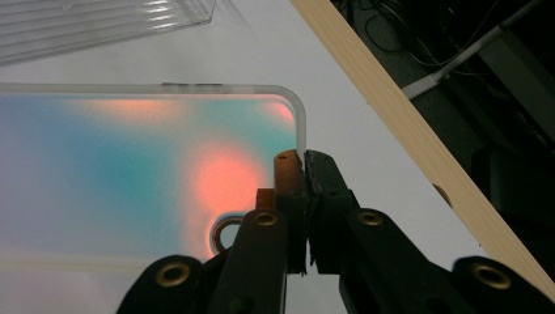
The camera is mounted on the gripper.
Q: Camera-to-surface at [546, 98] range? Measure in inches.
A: ~47.0in
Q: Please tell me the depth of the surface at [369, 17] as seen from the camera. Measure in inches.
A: ~61.0in
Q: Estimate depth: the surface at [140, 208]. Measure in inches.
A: ~3.9in
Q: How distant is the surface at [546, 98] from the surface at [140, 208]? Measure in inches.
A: ~64.4in
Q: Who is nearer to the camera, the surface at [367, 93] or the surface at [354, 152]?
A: the surface at [354, 152]
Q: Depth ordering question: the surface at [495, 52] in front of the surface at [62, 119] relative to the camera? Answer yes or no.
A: no
